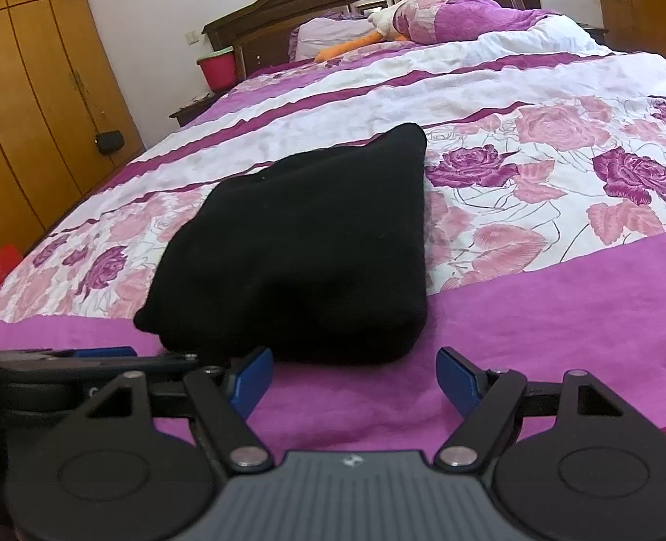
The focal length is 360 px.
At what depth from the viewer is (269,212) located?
235mm

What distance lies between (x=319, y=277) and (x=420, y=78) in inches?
23.80

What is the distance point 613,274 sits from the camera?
0.167m

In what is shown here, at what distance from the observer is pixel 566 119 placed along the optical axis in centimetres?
31.7

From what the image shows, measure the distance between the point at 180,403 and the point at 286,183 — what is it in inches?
7.94

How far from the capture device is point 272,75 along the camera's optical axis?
1.641 metres

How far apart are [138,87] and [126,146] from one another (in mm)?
474

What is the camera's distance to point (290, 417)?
0.176 m

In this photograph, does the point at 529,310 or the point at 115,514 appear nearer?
the point at 115,514

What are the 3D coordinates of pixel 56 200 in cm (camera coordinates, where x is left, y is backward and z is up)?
(175.2, -172.7, 42.9)

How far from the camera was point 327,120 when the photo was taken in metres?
0.519

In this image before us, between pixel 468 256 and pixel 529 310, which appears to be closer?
pixel 529 310

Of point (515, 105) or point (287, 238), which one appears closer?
point (287, 238)

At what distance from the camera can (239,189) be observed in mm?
278

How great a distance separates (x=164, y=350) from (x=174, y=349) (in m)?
0.019

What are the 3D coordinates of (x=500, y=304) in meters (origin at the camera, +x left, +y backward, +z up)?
(-0.094, -0.186, -0.020)

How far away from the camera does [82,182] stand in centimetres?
193.2

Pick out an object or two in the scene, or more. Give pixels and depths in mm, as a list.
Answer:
- headboard [300, 13]: 1777 mm
